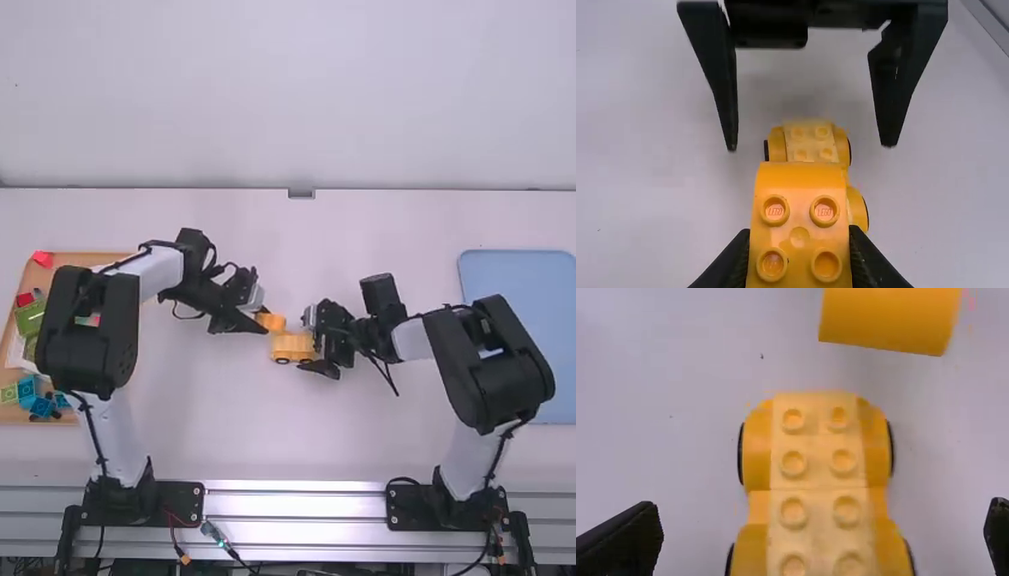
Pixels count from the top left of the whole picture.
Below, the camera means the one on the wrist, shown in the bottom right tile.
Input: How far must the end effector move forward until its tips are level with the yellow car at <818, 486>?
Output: 1.3 cm
